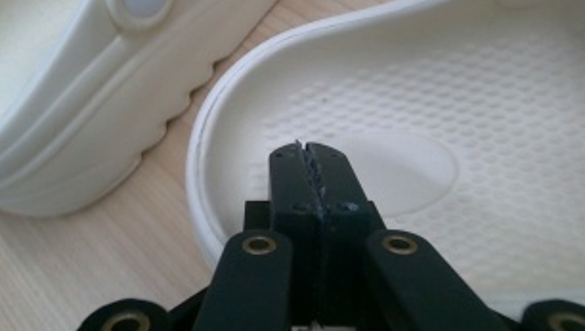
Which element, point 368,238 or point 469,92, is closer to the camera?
point 368,238

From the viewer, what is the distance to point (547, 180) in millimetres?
117

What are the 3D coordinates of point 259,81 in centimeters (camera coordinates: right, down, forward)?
(-1.1, -2.7, 13.4)

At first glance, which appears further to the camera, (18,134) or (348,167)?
(18,134)

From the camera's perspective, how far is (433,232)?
4.74 inches

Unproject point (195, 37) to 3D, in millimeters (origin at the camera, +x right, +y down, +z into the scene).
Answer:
(-35, -47, 149)

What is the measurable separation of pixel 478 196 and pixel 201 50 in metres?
0.108

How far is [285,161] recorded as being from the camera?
10.3cm

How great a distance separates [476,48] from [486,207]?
4.9cm

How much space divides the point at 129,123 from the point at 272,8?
3.11 inches

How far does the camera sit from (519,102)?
5.04 inches

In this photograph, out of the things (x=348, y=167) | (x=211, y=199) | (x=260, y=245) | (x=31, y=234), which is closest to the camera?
(x=260, y=245)

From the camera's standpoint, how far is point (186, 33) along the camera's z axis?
14.5cm

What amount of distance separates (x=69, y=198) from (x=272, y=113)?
8.1 centimetres

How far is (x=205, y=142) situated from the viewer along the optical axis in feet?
0.423

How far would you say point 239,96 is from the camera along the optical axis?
0.135 m

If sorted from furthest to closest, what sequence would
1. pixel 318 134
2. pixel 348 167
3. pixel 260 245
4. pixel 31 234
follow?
pixel 31 234 > pixel 318 134 > pixel 348 167 > pixel 260 245

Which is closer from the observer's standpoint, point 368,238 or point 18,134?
point 368,238

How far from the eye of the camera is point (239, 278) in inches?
2.54

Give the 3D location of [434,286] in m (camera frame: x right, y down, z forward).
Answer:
(0.021, 0.018, 0.063)

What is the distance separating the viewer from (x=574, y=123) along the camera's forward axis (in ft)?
0.393

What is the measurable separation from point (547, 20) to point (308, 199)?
0.306 feet

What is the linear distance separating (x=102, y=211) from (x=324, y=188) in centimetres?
11.2
